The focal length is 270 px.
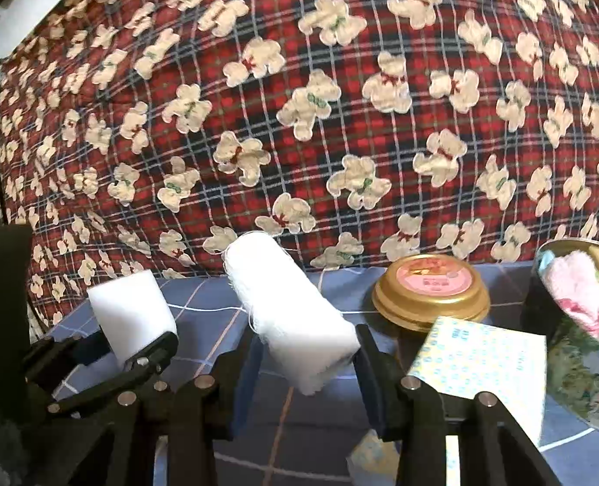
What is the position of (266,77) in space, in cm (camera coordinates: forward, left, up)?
(27.2, 4.0, 19.6)

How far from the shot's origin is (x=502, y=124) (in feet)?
0.836

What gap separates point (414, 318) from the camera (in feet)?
0.665

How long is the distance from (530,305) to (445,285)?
0.104 meters

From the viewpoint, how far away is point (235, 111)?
11.51 inches

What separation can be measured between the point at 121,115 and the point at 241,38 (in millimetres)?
217

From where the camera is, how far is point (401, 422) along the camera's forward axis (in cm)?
5.7

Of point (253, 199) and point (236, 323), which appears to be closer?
point (236, 323)

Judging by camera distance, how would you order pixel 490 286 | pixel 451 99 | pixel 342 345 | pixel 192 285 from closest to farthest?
1. pixel 342 345
2. pixel 451 99
3. pixel 490 286
4. pixel 192 285

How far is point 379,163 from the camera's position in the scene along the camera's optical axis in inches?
11.96

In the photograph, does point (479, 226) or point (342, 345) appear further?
point (479, 226)

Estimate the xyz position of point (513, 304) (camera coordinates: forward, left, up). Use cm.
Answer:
(23.5, -25.2, -6.8)

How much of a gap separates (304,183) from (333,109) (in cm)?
9.9

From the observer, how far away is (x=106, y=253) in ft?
1.530

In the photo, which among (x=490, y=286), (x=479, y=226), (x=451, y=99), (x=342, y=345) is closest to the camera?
(x=342, y=345)

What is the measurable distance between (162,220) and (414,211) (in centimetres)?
36.4

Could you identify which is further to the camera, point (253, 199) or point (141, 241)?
point (141, 241)

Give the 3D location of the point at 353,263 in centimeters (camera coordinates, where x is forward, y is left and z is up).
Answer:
(37.3, -7.6, -2.9)

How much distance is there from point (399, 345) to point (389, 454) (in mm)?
144

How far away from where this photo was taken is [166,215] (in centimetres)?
36.8

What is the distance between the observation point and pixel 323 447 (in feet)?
0.462

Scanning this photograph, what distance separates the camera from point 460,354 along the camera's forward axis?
133 mm

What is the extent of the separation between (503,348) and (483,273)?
225 millimetres
